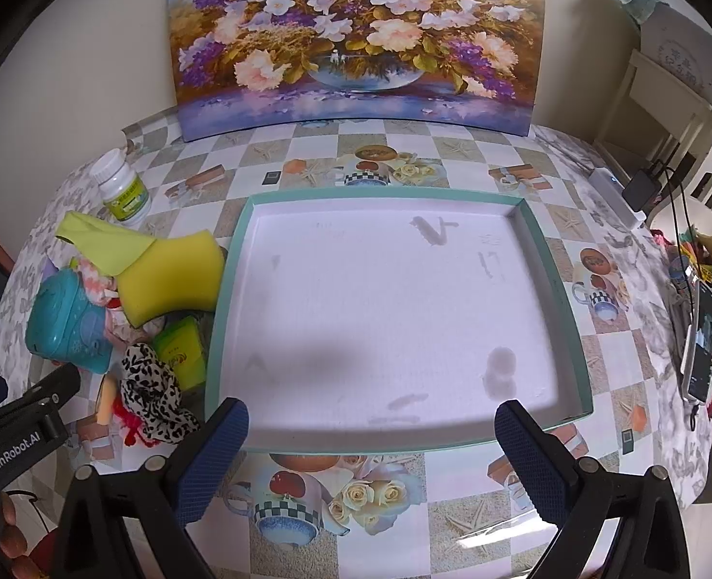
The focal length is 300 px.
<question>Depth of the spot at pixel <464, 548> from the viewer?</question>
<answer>Looks like 144 millimetres.</answer>
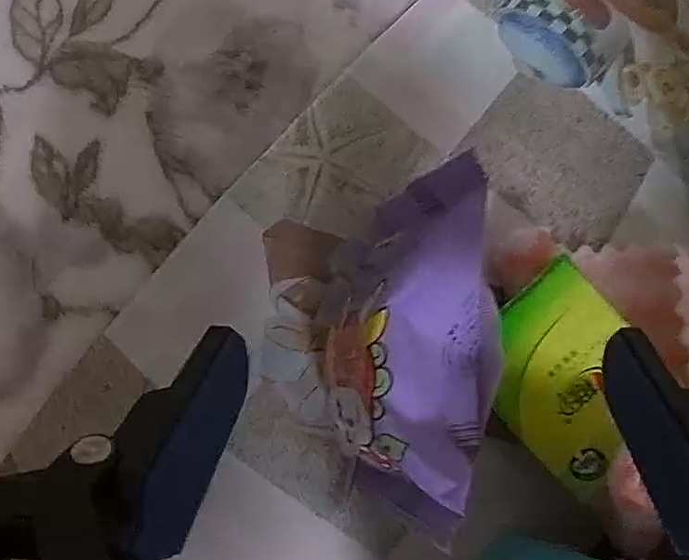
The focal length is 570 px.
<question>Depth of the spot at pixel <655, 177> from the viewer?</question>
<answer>Looks like 202 millimetres.</answer>
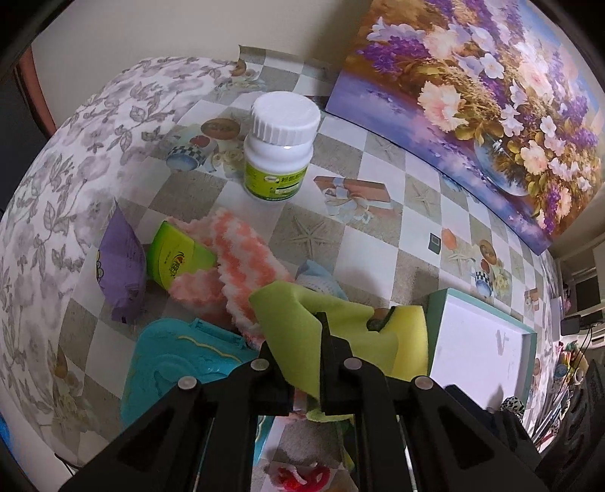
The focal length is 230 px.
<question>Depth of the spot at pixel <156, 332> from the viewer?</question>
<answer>Looks like 96 millimetres.</answer>
